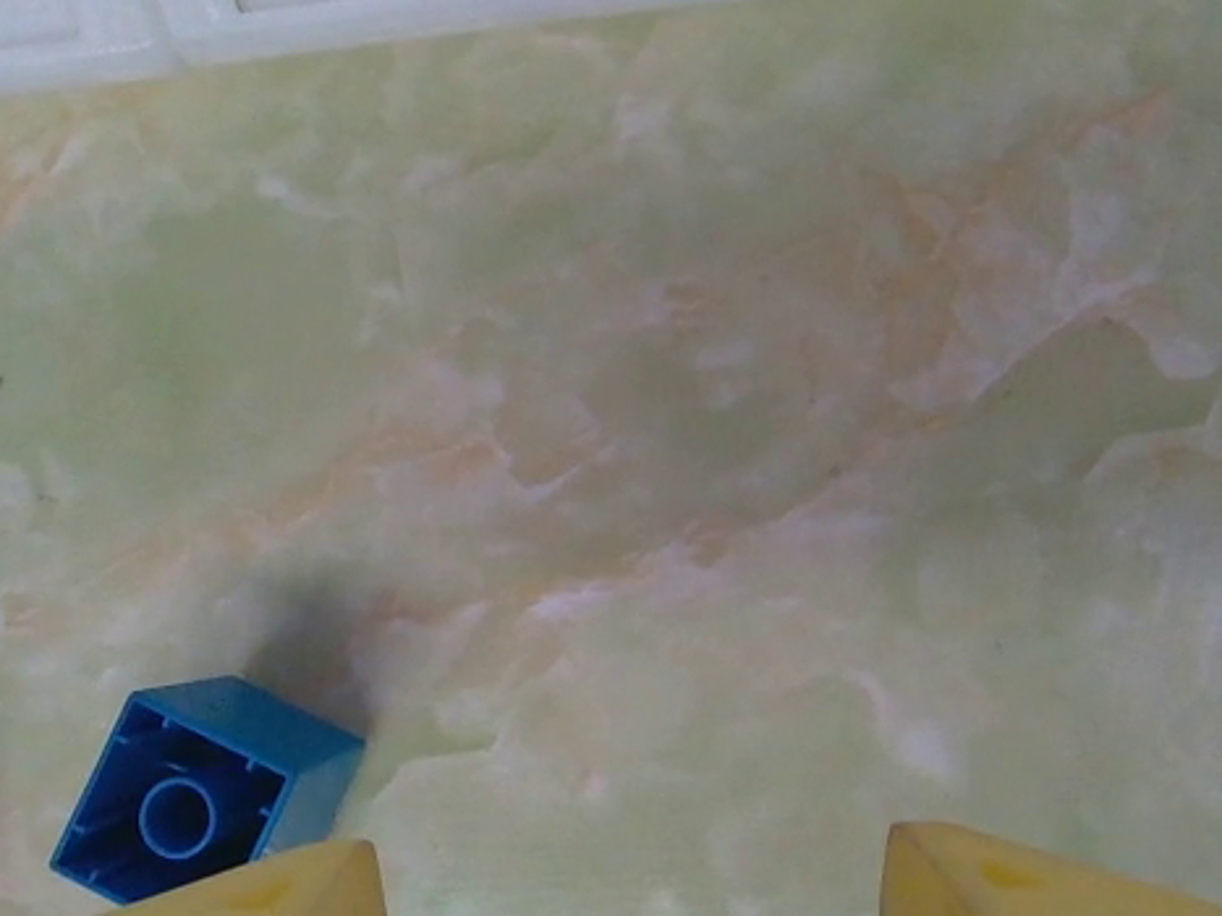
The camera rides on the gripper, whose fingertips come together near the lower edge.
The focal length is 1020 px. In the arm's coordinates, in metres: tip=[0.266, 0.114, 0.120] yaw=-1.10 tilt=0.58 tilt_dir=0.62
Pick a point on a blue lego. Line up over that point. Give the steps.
Blue lego: pixel (205, 789)
Where the gripper would land: (683, 743)
Gap right in the image ~ -0.076 m
Gap up in the image ~ -0.003 m
Image right, in the arm's axes = (cos(yaw), sin(yaw)) = (cos(-1.10), sin(-1.10)) = (0.454, -0.891)
Image up, in the arm's axes = (-sin(yaw), cos(yaw)) = (0.891, 0.454)
Move = gap right * image right + gap up * image up = -0.076 * (0.454, -0.891) + (-0.003) * (0.891, 0.454) = (-0.037, 0.066) m
New position = tip + move = (0.266, 0.114) + (-0.037, 0.066) = (0.229, 0.180) m
Length of the move = sqrt((-0.037)**2 + 0.066**2) = 0.076 m
Lined up to begin with (within 0.02 m)? 0.076 >= 0.02, so no
